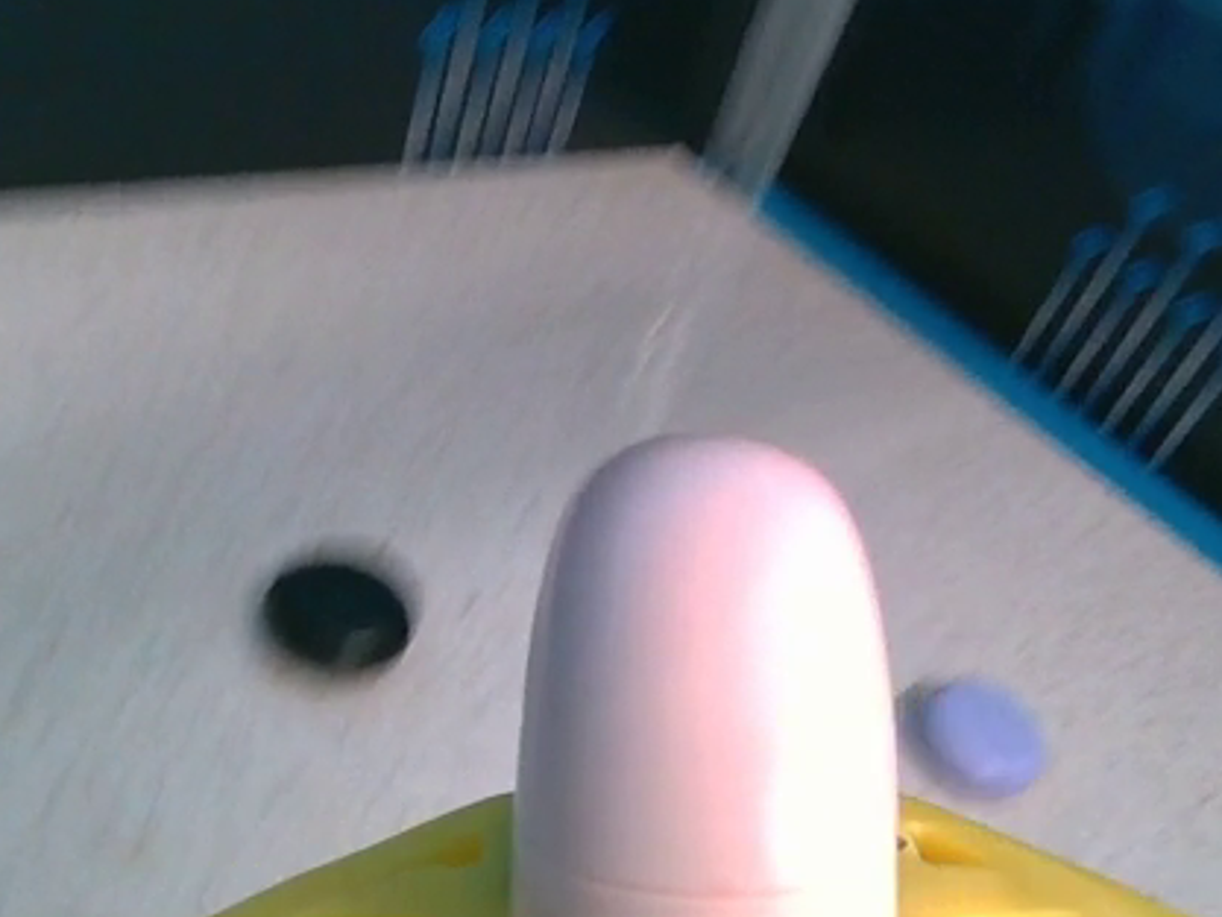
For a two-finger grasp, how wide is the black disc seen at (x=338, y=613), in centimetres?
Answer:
Around 4.7 centimetres, I'd say.
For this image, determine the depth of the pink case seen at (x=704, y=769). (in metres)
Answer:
About 0.059 metres.
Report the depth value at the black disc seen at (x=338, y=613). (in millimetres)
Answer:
It's 366 millimetres away.
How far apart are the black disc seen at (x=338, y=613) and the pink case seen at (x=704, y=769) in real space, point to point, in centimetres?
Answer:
Close to 32.8 centimetres.
